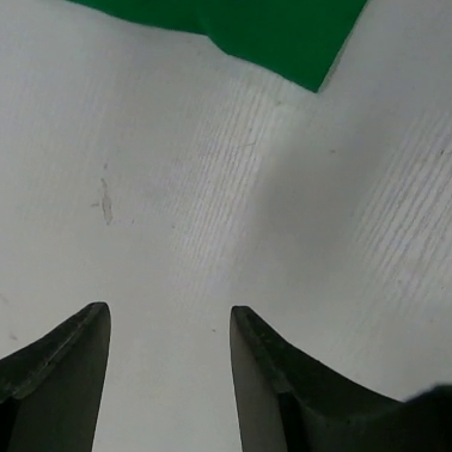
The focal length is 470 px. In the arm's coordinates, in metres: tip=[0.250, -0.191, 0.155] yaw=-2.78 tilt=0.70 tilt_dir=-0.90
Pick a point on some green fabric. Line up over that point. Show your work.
Green fabric: pixel (285, 18)
Spot straight below the gripper: (236, 237)
Gap right in the picture: about 0.024 m
Gap up in the picture: about 0.117 m
Picture right, in the arm's axes = (cos(yaw), sin(yaw)) = (cos(-2.78), sin(-2.78)) = (-0.935, -0.354)
Picture up, in the arm's axes = (-sin(yaw), cos(yaw)) = (0.354, -0.935)
Move = gap right * picture right + gap up * picture up = 0.024 * (-0.935, -0.354) + 0.117 * (0.354, -0.935) = (0.019, -0.118) m
Target = tip + move = (0.250, -0.191) + (0.019, -0.118) = (0.269, -0.309) m
Distance to move = sqrt(0.019^2 + (-0.118)^2) = 0.120 m
Lined up to begin with (within 0.02 m)? 0.120 >= 0.02, so no
